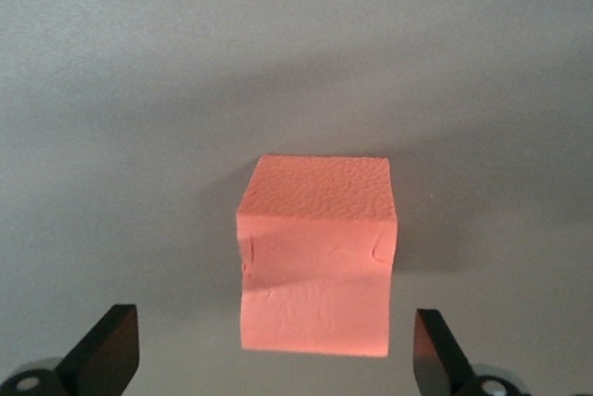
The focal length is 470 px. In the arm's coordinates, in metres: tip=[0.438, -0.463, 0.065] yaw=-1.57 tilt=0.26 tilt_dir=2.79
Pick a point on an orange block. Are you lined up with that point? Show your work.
Orange block: pixel (315, 252)
Spot straight below the gripper: (281, 312)
Offset right in the image: about 0.013 m
Offset up in the image: about 0.026 m
Image right, in the arm's axes = (cos(yaw), sin(yaw)) = (cos(-1.57), sin(-1.57)) = (0.001, -1.000)
Image up, in the arm's axes = (-sin(yaw), cos(yaw)) = (1.000, 0.001)
Move = offset right * image right + offset up * image up = 0.013 * (0.001, -1.000) + 0.026 * (1.000, 0.001) = (0.026, -0.013) m
Goal = tip + move = (0.438, -0.463) + (0.026, -0.013) = (0.464, -0.476) m
Length of the move = sqrt(0.026^2 + (-0.013)^2) = 0.029 m
Lined up (within 0.02 m)? 0.029 >= 0.02, so no
